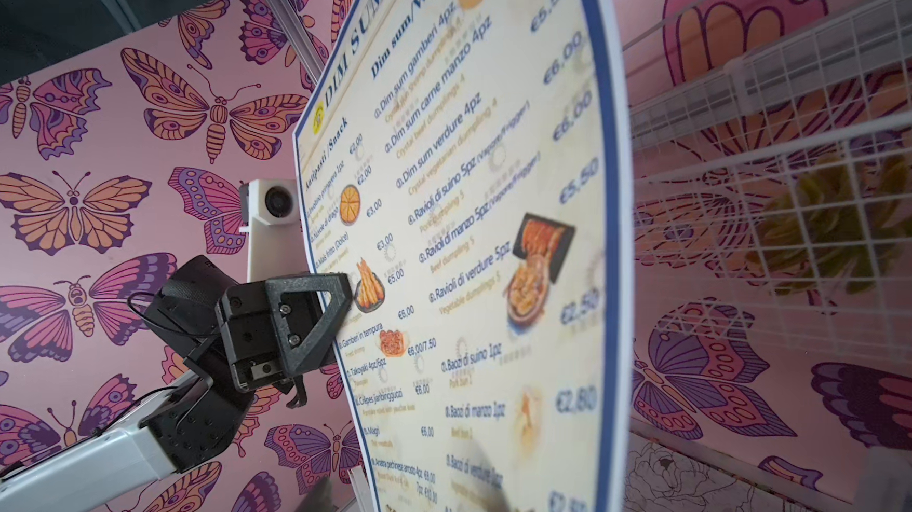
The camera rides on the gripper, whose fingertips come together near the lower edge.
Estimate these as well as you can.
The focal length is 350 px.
**The menu at (x=464, y=178) relative to the end effector axis, up/down, as seen from the wrist camera?
A. down by 6.8 cm B. up by 6.8 cm**
B. up by 6.8 cm

**Can you confirm the menu at (x=464, y=178) lies to the right of the end effector?
A. Yes B. No**
A. Yes

**how far is the menu at (x=464, y=178) in front of gripper along the direction its pointing
A. 6.0 cm B. 3.0 cm**
A. 6.0 cm

